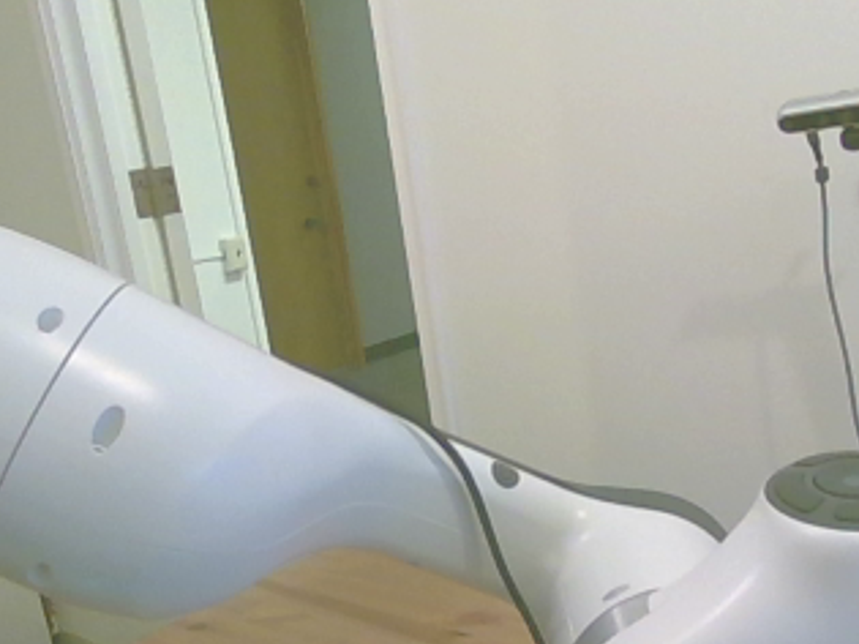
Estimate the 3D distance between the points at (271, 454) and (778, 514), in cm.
18.2
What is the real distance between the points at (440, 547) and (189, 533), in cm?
15.6
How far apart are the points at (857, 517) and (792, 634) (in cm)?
4.8
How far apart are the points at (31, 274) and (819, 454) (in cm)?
29.4
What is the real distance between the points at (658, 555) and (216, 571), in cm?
18.9
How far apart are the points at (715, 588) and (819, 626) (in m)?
0.038
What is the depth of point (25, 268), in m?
0.344
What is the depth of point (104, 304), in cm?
35.9
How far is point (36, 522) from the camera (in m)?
0.329
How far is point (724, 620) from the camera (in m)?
0.390
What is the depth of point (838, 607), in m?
0.381
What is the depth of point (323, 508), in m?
0.413
